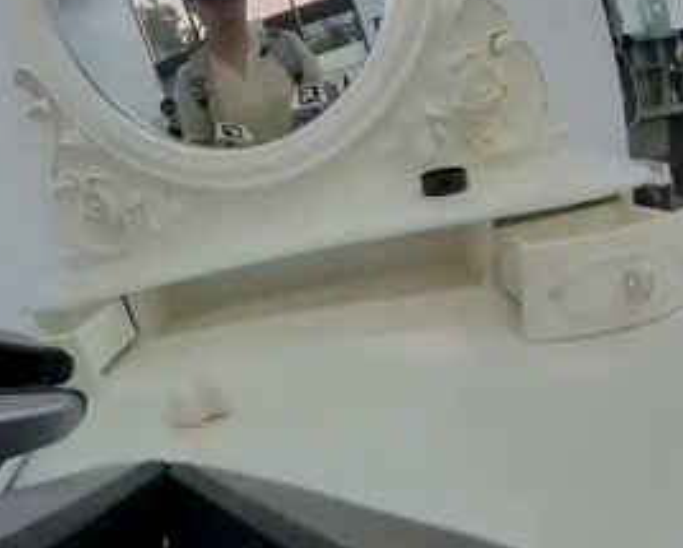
Estimate the distance from the camera to the point at (x=309, y=187).
A: 34.2 inches
B: 63.2 inches
C: 18.5 inches
C
The point at (x=319, y=189) — depth?
A: 37.2 inches
B: 52.5 inches
C: 26.3 inches
D: 18.7 inches
D
In this photo, does the point at (x=100, y=233) lie less than 7 inches from the point the shot was taken from?
A: Yes
B: No
B
What's the depth of the point at (x=488, y=248) in this frame?
A: 16.1 inches
B: 9.0 inches
A
Length of the straight line joining the point at (x=488, y=248) and the point at (x=309, y=187)?
A: 15.1 inches
B: 51.7 inches
C: 8.1 inches
D: 27.9 inches
C
Which is further off, the point at (x=70, y=271) or the point at (x=95, y=332)?
A: the point at (x=95, y=332)
B: the point at (x=70, y=271)
B
What's the distance to the point at (x=452, y=184) from the camera position?
A: 8.9 inches
B: 16.7 inches
C: 31.4 inches
B
What's the as-the-crow-flies distance from the point at (x=319, y=189) to the point at (x=452, y=184)?
A: 5.9 inches
B: 1.0 inches
C: 3.3 inches
D: 1.8 inches
A
